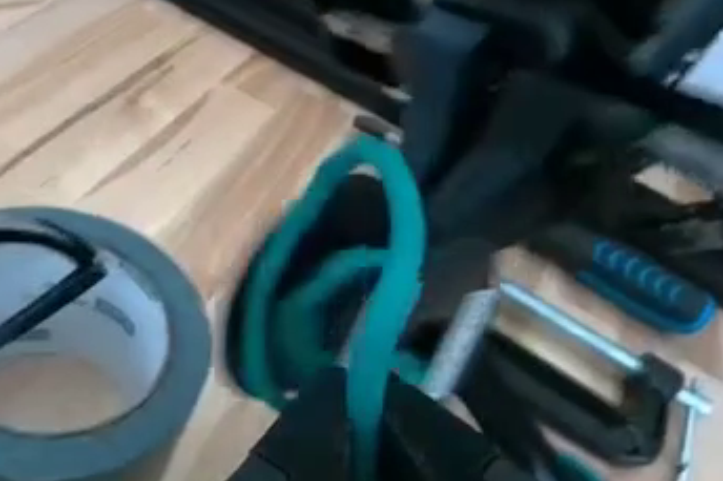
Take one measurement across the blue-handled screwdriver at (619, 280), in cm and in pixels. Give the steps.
Physical size ≈ 3.2 cm
Edge pixels: (609, 298), (636, 253)
Size in the image = √((636 − 609)² + (298 − 253)²) = 52 px
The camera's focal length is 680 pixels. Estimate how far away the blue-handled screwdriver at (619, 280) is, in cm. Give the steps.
Distance = focal length × physical size / size in the image = 680 × 3.2 / 52 = 41.8 cm
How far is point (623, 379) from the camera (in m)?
0.395
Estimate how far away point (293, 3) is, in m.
0.539
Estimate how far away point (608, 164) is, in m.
0.180
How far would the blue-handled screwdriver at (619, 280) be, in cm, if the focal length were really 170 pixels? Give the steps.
Distance = focal length × physical size / size in the image = 170 × 3.2 / 52 = 10.5 cm
